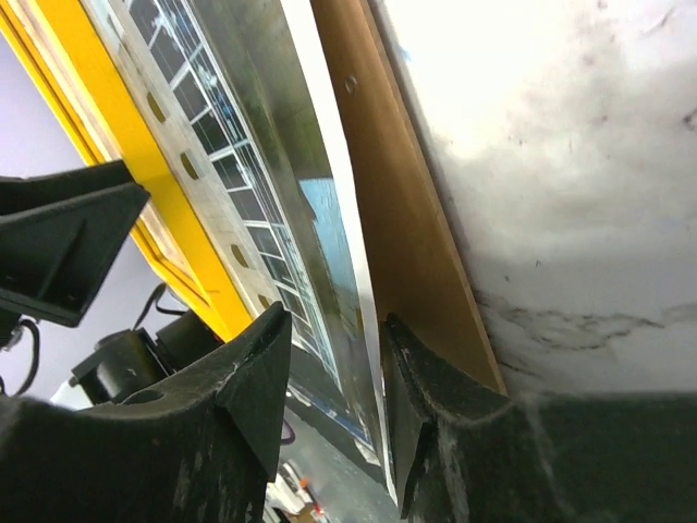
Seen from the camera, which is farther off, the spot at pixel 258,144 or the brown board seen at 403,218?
The spot at pixel 258,144
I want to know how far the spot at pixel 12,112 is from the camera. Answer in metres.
0.620 m
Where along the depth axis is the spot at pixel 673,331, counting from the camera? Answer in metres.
0.079 m
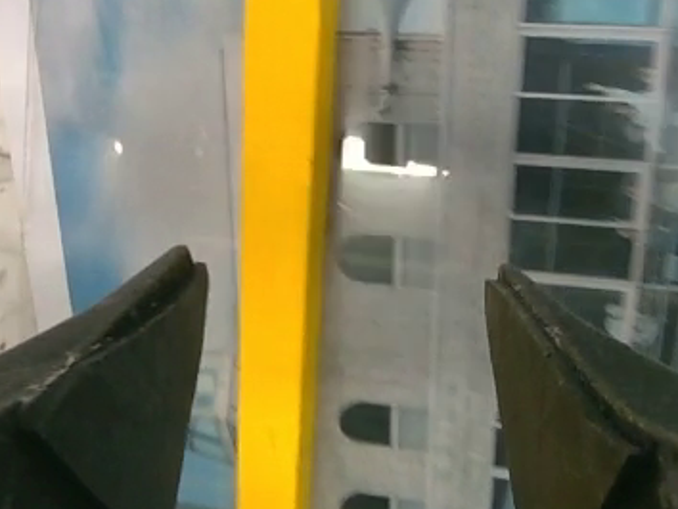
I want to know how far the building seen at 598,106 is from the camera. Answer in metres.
0.196 m
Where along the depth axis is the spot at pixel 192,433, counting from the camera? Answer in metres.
0.275 m
